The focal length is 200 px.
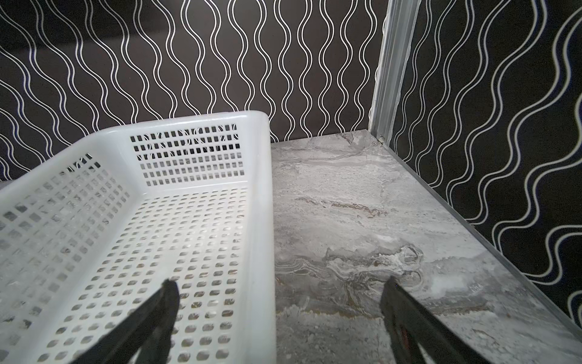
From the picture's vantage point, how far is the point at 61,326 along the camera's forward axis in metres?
0.191

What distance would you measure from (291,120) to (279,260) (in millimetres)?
325

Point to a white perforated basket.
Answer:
[188,122]

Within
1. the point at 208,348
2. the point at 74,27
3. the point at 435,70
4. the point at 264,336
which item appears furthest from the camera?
the point at 74,27

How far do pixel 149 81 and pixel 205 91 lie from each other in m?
0.106

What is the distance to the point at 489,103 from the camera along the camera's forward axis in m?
0.253

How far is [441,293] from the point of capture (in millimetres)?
189

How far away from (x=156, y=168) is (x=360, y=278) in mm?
301

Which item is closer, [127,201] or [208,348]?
[208,348]

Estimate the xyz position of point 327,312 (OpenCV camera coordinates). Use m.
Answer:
(0.042, 0.114, 0.181)

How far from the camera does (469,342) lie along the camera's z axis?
16.1cm

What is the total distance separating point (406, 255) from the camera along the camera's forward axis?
220 millimetres

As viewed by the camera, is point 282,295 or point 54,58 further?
point 54,58

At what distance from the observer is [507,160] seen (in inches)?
9.48

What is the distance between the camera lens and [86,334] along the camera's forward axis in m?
0.184

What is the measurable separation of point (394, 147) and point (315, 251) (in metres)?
0.366

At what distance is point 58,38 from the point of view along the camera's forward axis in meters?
0.357

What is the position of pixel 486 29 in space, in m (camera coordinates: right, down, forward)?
(0.250, -0.167, 0.246)
